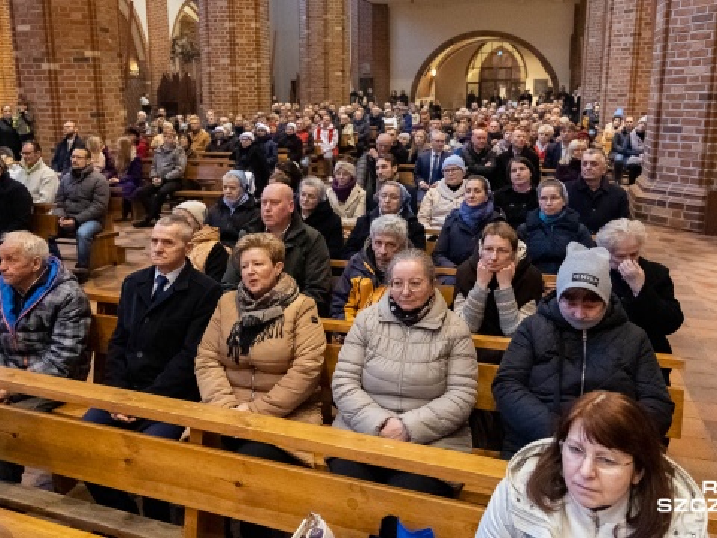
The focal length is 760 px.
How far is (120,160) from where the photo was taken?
36.7 ft

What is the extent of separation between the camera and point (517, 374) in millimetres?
3223

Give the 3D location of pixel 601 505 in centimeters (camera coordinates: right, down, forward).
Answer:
(64, 62, 203)

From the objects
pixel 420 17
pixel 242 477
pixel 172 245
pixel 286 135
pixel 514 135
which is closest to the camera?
pixel 242 477

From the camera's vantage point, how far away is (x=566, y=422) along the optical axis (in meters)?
2.06

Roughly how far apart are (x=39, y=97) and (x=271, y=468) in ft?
30.9

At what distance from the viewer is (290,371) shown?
11.9 feet

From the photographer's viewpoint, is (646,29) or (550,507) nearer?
(550,507)

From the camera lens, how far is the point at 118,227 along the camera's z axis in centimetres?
1142

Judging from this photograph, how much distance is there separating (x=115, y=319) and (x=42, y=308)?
17.0 inches

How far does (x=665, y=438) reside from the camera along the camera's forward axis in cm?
346

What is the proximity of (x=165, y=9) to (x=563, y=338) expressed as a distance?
24757 millimetres

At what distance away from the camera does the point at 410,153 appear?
521 inches

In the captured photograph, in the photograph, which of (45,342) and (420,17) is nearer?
(45,342)

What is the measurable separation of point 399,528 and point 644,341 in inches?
52.8

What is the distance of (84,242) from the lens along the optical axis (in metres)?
8.25

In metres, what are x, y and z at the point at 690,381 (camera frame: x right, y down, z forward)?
(2.28, 0.77, 5.32)

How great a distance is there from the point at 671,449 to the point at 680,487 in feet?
8.33

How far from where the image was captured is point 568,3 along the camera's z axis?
3181cm

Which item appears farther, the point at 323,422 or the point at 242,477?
the point at 323,422

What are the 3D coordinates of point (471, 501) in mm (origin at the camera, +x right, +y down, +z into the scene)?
(458, 946, 3113)

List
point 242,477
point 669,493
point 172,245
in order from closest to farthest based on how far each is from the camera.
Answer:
1. point 669,493
2. point 242,477
3. point 172,245

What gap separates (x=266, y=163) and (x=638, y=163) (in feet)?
21.5
